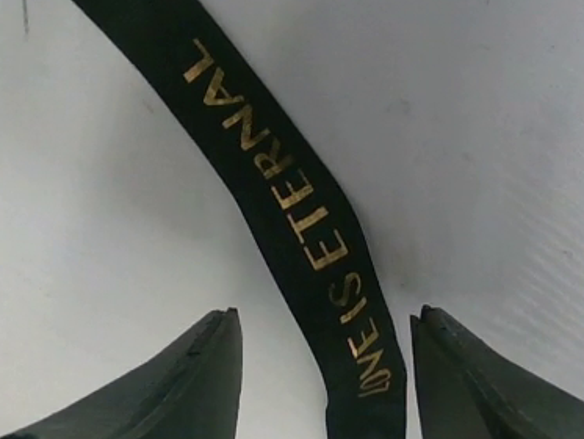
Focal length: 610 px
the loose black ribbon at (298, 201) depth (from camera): 6.1 in.
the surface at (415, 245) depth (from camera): 6.1 in.
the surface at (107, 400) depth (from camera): 3.6 in.
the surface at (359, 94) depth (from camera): 5.5 in.
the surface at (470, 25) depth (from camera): 4.9 in.
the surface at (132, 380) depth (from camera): 3.9 in.
